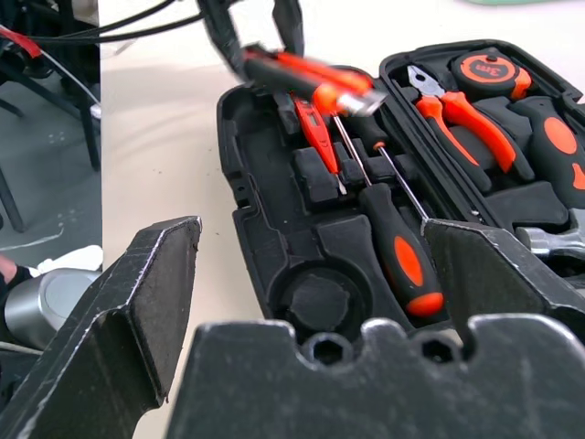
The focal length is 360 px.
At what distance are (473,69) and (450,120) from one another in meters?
0.07

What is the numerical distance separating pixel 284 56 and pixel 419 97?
0.437 ft

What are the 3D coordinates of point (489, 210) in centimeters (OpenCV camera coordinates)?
(12.6, -0.5, 22.6)

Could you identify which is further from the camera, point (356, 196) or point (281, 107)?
point (281, 107)

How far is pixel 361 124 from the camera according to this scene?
0.950 ft

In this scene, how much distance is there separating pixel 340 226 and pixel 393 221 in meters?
0.03

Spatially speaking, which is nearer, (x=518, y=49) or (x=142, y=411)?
(x=142, y=411)

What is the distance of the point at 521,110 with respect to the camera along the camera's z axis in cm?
28.4

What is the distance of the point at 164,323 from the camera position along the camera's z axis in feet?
0.23

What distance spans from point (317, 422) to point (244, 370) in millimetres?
11

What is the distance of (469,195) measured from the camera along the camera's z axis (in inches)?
9.23

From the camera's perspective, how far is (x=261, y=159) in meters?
0.29

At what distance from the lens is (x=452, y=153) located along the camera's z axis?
258 mm

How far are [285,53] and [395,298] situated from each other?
176mm

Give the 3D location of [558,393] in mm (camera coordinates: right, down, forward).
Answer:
(32, 21, 42)

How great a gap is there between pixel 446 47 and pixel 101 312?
37.5cm

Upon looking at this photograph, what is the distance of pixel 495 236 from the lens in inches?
2.88

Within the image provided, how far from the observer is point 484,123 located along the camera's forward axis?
0.28 metres

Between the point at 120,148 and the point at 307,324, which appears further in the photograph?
the point at 120,148

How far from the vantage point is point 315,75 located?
22.5 centimetres

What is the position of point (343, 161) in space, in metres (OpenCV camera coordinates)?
(0.039, -0.043, 0.266)

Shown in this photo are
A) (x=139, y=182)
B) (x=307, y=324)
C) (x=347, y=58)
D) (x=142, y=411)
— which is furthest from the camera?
(x=347, y=58)

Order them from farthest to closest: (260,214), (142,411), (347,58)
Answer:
(347,58) → (260,214) → (142,411)
